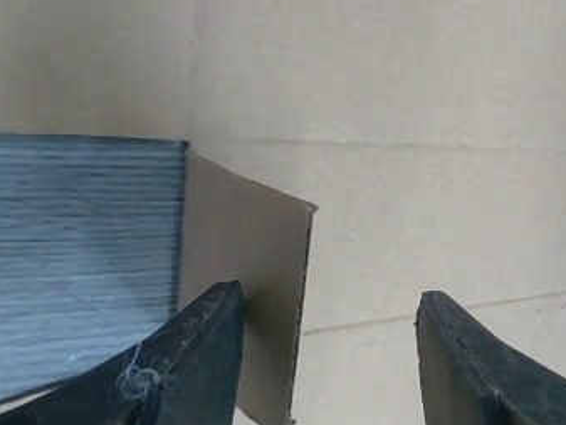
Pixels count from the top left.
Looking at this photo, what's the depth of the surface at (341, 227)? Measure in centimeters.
20.9
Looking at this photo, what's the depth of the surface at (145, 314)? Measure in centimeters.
18.6
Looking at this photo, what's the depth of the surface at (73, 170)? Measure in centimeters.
16.5
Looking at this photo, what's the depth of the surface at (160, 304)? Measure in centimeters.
18.7
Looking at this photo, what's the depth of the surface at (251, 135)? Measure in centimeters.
18.5
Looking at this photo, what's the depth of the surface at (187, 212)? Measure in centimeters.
17.7
